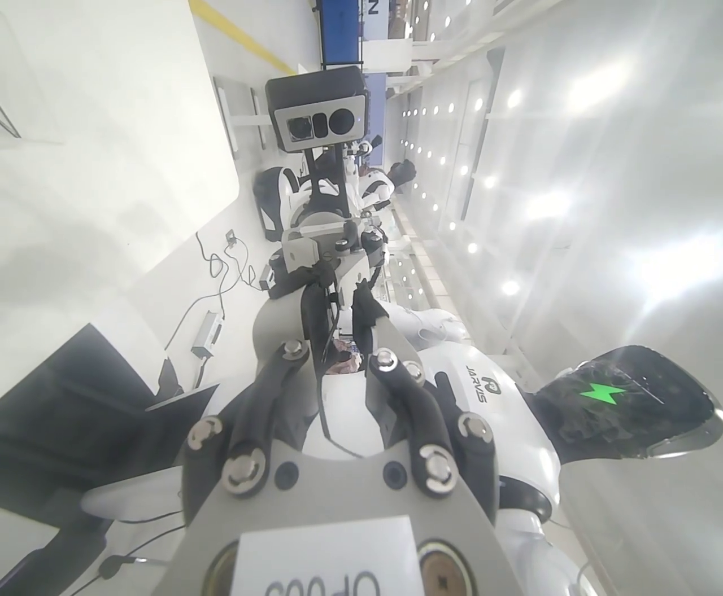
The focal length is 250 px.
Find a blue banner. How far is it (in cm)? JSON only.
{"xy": [344, 16], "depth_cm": 466.0}
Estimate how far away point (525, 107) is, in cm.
450.3
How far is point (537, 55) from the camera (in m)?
4.265
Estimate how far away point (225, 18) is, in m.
1.802
